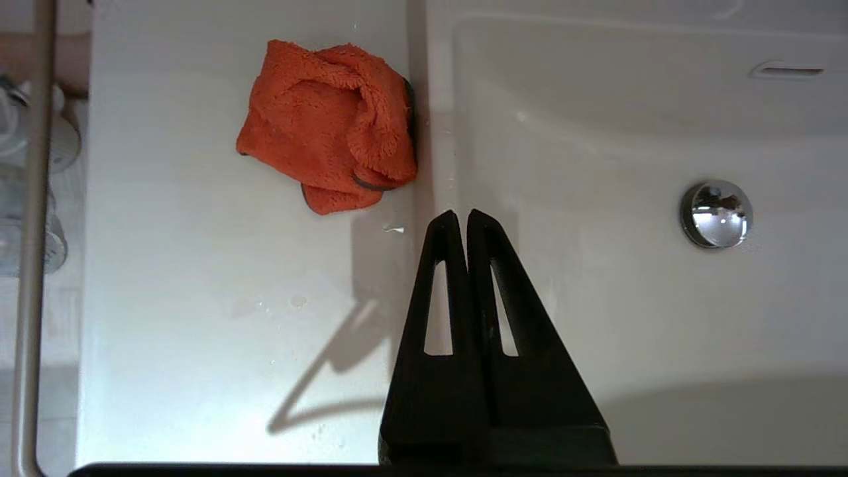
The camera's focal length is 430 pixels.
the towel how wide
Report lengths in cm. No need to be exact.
11cm
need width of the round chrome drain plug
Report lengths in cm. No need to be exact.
7cm
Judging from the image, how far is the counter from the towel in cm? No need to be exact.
15cm
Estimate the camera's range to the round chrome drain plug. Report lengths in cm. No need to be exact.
40cm
